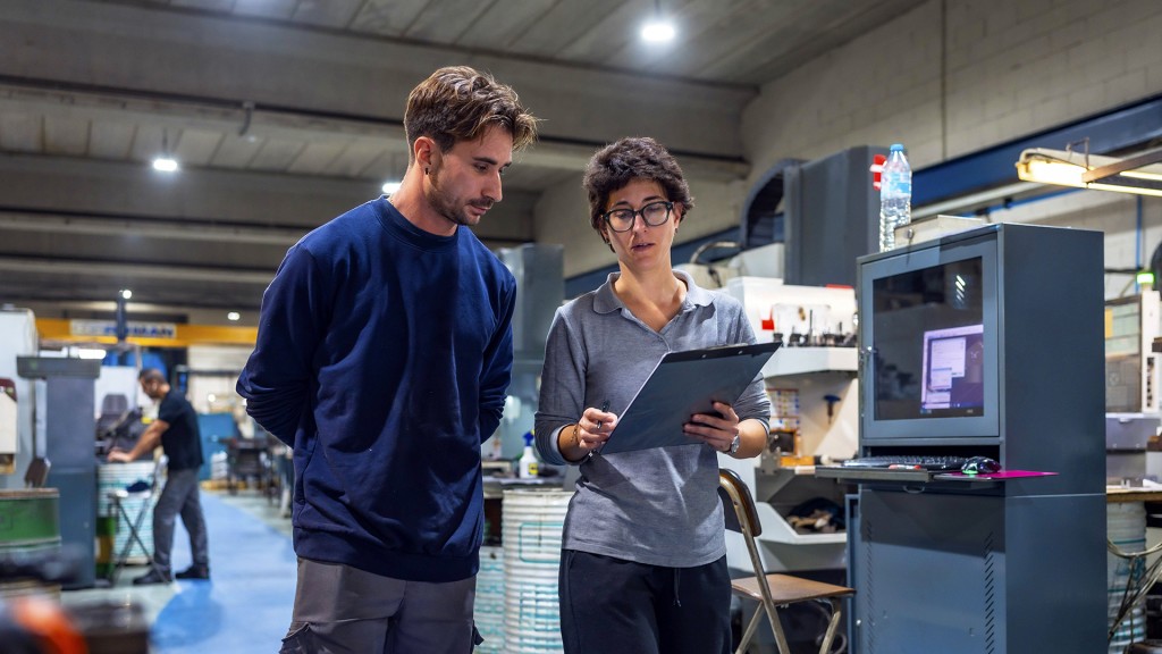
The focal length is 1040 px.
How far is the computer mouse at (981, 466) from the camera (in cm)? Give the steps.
Opposite edges: (960, 468), (1000, 466)
Actual size ~ 10.5 cm
Size in pixels = sqrt((1000 - 960)**2 + (468 - 466)**2) = 40 px
Distance = focal length * actual size / size in pixels = 1040 * 10.5 / 40 = 273.0 cm
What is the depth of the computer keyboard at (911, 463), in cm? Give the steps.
Opposite edges: (842, 463), (965, 463)
Actual size ~ 34.0 cm
Size in pixels = 965 - 842 = 123 px
Distance = focal length * actual size / size in pixels = 1040 * 34.0 / 123 = 287.5 cm
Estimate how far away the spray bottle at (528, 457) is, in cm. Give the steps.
Opposite edges: (528, 430), (528, 478)
Actual size ~ 23.8 cm
Size in pixels = 478 - 430 = 48 px
Distance = focal length * actual size / size in pixels = 1040 * 23.8 / 48 = 515.7 cm
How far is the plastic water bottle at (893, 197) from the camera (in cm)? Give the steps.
Opposite edges: (894, 143), (893, 248)
Actual size ~ 37.9 cm
Size in pixels = sqrt((894 - 893)**2 + (248 - 143)**2) = 105 px
Distance = focal length * actual size / size in pixels = 1040 * 37.9 / 105 = 375.4 cm
